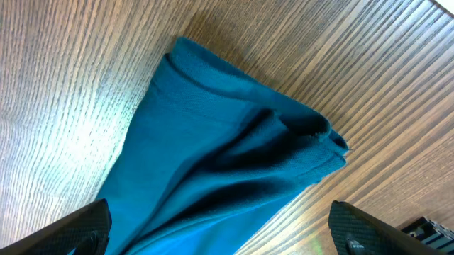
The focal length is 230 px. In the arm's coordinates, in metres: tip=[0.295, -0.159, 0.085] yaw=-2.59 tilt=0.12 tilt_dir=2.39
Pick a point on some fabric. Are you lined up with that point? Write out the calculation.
Fabric: pixel (229, 147)
Going straight down, the gripper lands at: (221, 118)
Error right in the image ≈ 0.006 m
Error up in the image ≈ -0.027 m
Image right, in the arm's axes = (cos(yaw), sin(yaw)) = (cos(-2.59), sin(-2.59)) = (-0.852, -0.524)
Image up, in the arm's axes = (-sin(yaw), cos(yaw)) = (0.524, -0.852)
Move = error right · image right + error up · image up = 0.006 · (-0.852, -0.524) + (-0.027) · (0.524, -0.852) = (-0.019, 0.020) m
Target = tip + move = (0.295, -0.159) + (-0.019, 0.020) = (0.276, -0.139) m
Distance to move = √((-0.019)² + 0.020²) = 0.028 m
Lined up (within 0.02 m)? 0.028 ≥ 0.02, so no
